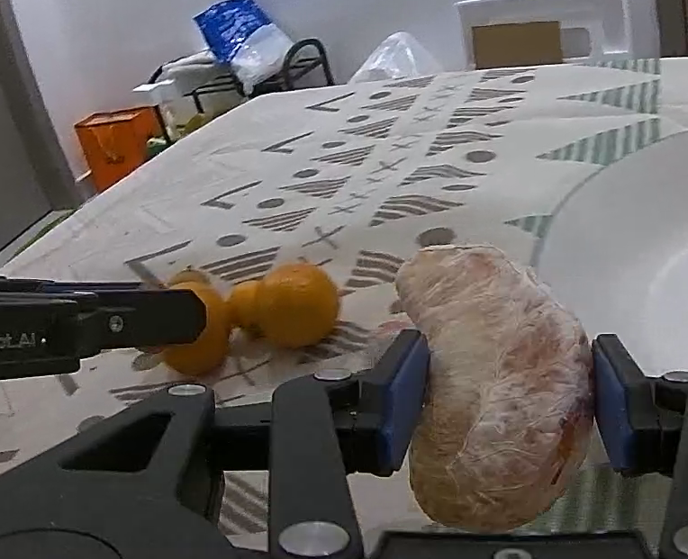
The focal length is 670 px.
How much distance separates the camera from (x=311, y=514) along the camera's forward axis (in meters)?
0.067

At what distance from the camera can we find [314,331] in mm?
288

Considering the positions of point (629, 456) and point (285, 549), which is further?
point (629, 456)

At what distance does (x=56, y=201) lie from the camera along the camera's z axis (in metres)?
2.823

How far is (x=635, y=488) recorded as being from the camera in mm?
183

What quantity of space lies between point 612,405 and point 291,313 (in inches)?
7.66

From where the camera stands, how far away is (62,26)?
8.365ft

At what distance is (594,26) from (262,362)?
1.548m

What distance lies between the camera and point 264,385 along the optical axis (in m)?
0.285

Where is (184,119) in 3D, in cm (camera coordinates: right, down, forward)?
(-57.2, -53.2, 225.8)

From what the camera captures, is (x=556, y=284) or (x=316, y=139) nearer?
(x=556, y=284)

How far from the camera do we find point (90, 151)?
2624mm

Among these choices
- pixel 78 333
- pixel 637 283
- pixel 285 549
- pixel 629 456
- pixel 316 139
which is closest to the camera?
pixel 285 549

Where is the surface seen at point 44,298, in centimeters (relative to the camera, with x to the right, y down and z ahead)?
(-8.6, 0.8, 17.8)

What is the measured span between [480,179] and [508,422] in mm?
268

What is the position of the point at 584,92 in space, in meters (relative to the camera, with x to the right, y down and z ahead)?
(0.166, -0.131, 0.436)

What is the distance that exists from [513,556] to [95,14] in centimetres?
276.9

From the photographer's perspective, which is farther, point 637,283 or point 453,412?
point 637,283

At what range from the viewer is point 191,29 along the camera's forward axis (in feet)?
7.247

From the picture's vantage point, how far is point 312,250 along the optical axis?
0.355 meters

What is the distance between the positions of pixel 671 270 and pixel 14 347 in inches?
9.29

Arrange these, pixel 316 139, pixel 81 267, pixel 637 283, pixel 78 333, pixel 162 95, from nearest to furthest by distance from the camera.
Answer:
1. pixel 78 333
2. pixel 637 283
3. pixel 81 267
4. pixel 316 139
5. pixel 162 95

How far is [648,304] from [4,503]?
0.232 m
